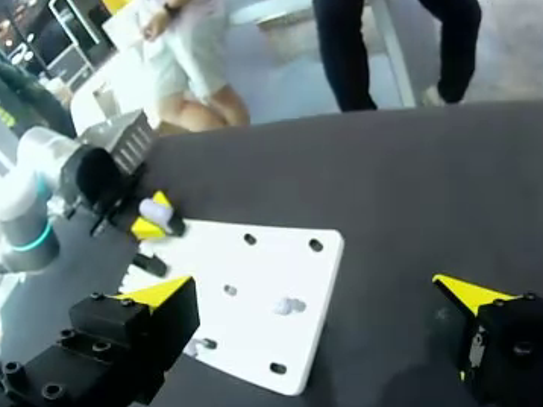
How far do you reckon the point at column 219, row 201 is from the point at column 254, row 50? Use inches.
83.8 inches
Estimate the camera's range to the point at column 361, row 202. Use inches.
12.4 inches
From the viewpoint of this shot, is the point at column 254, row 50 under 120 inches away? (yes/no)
yes
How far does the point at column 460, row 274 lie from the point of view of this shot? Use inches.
8.7 inches
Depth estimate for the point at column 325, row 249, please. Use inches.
11.7 inches
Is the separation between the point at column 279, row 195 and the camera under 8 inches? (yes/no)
no
